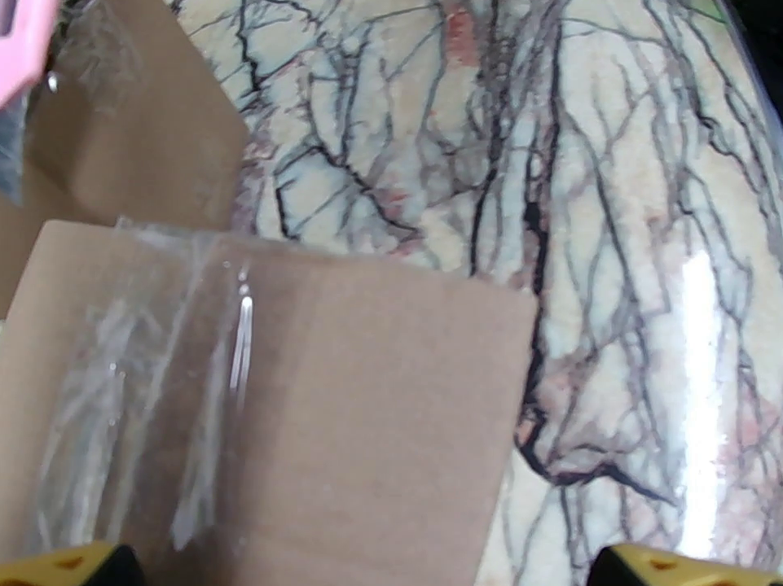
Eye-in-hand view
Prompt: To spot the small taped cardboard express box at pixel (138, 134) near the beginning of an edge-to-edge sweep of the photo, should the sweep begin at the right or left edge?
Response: Left.

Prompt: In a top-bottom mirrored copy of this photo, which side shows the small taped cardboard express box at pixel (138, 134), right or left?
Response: Left.

